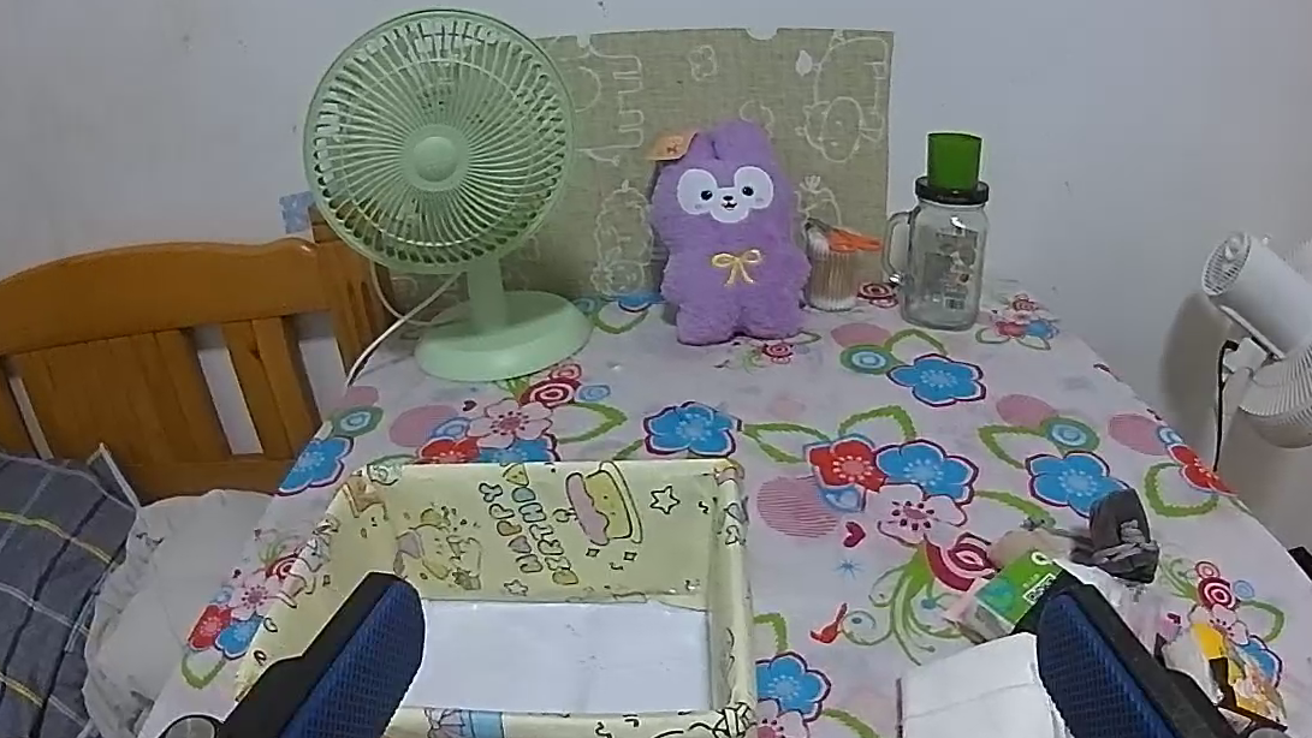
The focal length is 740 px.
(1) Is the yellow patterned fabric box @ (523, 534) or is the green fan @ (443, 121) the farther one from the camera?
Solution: the green fan
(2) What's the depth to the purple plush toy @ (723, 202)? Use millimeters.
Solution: approx. 687 mm
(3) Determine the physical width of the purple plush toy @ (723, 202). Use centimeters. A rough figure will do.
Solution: approx. 13 cm
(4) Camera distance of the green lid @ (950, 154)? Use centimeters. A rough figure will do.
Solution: approx. 65 cm
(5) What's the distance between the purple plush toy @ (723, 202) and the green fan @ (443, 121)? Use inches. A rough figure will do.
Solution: approx. 11 in
